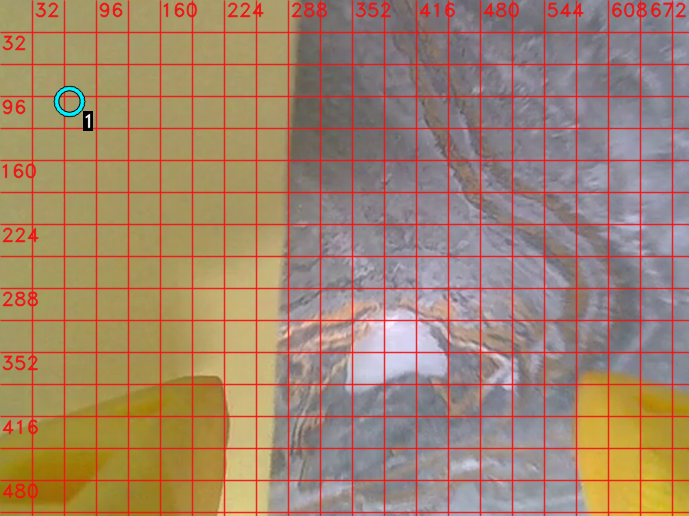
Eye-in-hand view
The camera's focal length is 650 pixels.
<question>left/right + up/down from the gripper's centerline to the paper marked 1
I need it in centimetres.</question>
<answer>Adjust 4.9 centimetres to the left and 3.9 centimetres up.</answer>
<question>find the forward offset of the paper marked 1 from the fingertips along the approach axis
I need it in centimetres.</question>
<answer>About 2.1 centimetres.</answer>
